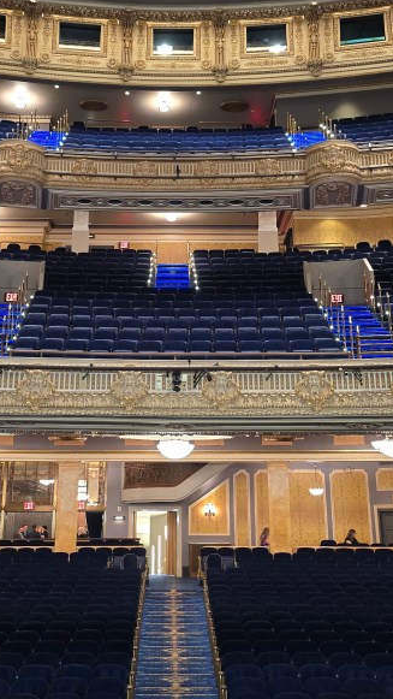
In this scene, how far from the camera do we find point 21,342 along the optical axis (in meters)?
14.2

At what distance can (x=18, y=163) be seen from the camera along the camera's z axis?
19124 mm

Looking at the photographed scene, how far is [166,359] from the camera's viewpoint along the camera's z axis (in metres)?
13.4

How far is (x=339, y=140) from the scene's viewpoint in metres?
19.5

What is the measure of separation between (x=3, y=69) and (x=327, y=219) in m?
10.7

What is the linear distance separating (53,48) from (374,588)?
1762 centimetres

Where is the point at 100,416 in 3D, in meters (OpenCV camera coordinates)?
(-1.54, 1.05, 12.34)

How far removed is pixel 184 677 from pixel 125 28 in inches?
745

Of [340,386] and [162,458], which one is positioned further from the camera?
[162,458]

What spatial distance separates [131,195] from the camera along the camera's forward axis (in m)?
20.3

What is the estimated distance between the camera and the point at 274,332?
15134mm

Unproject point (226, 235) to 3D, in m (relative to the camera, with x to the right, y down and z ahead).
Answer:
(0.94, -3.56, 23.34)

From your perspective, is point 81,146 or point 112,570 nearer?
point 112,570

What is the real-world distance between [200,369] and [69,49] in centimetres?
1403

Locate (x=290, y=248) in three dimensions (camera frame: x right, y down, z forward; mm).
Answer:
(2823, -3053, 22671)

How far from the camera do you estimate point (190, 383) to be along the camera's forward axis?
12.5 metres

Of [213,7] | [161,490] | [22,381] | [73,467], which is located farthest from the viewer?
[213,7]

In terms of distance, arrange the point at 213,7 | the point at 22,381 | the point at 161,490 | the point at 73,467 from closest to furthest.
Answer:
1. the point at 22,381
2. the point at 73,467
3. the point at 161,490
4. the point at 213,7

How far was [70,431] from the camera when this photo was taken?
41.3 feet

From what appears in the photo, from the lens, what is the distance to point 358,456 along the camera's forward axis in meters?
17.1

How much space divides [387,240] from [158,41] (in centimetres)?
937

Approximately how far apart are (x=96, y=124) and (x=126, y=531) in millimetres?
13108

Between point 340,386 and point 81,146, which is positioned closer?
point 340,386
